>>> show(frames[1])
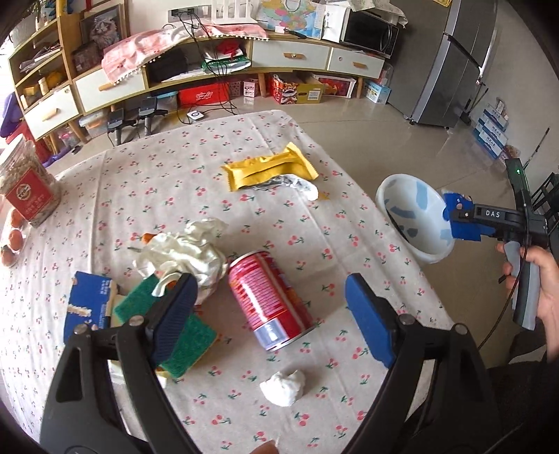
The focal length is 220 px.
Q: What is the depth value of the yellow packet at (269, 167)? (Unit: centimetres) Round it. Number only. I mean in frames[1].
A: 29
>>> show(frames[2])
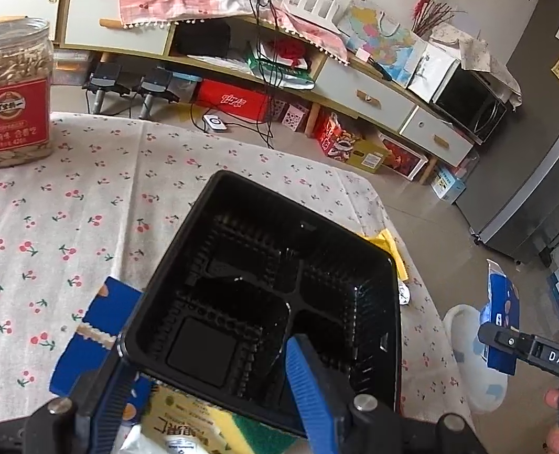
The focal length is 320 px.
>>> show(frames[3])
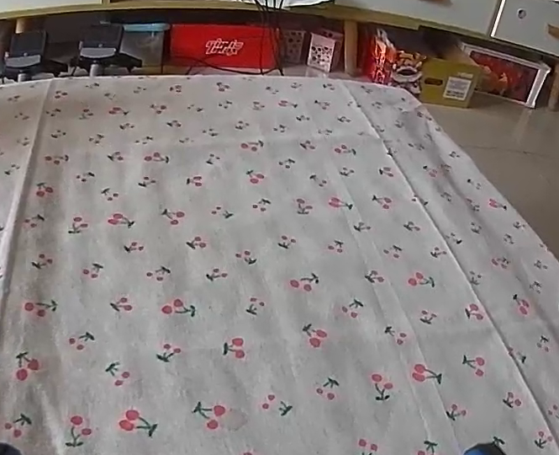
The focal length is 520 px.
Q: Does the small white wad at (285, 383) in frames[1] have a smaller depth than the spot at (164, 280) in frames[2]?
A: No.
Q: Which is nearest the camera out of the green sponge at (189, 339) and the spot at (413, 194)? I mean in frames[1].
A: green sponge at (189, 339)
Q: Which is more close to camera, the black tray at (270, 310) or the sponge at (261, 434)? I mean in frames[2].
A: black tray
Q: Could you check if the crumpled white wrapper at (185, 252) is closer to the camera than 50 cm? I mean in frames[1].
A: Yes.
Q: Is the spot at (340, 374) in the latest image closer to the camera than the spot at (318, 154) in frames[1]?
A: Yes.
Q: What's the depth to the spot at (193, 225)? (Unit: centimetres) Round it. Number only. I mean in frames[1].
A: 20
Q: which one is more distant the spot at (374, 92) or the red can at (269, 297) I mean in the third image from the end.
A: spot at (374, 92)
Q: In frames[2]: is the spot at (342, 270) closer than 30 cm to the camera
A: Yes.
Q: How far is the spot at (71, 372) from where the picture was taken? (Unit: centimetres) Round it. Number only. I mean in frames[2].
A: 14
